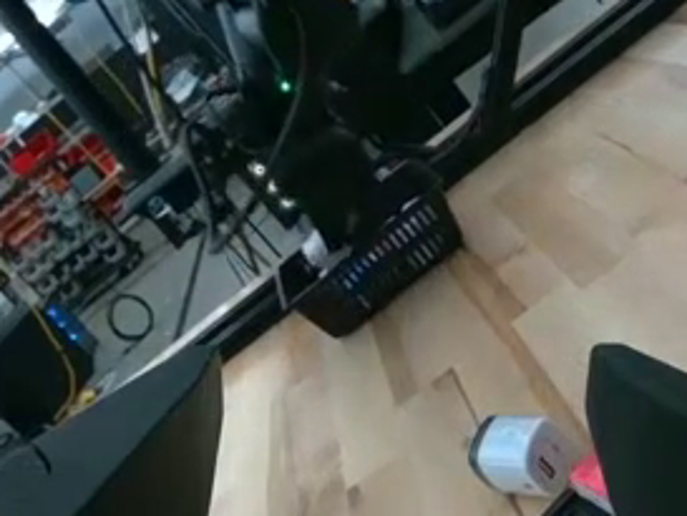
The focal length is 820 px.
Which is nearest the camera out of the spot at pixel x=51, y=215 and the spot at pixel x=527, y=230?
From the camera's viewpoint, the closer of the spot at pixel x=51, y=215 and the spot at pixel x=527, y=230 is the spot at pixel x=527, y=230.
i need the depth for the spot at pixel x=650, y=252
Give it in centimeters. A rough figure will do.
The spot at pixel x=650, y=252 lies at roughly 45 cm from the camera.
Compute the depth of the spot at pixel x=640, y=401 in camera coordinates. Give it in centimeters. A rough figure will do.
Seen from the camera, the spot at pixel x=640, y=401 lies at a depth of 9 cm.
How far away does the spot at pixel x=632, y=162 sit from the point where this was shot in centimeters? A rough figure will do.
Looking through the camera, the spot at pixel x=632, y=162 is about 55 cm away.
Where along the depth axis is the spot at pixel x=351, y=419, counting from the camera in centimeters? A rough figure will do.
Measured from the camera, the spot at pixel x=351, y=419 is 53 cm away.
How far back from the lens is the spot at pixel x=522, y=270 in centimeters? A rough figure will do.
The range from the camera to the spot at pixel x=522, y=270 is 53 cm.
dist the spot at pixel x=640, y=401 to the spot at pixel x=650, y=252 in centimeters? A rough figure will do.
The actual distance between the spot at pixel x=640, y=401 and the spot at pixel x=650, y=252 is close to 38 cm.
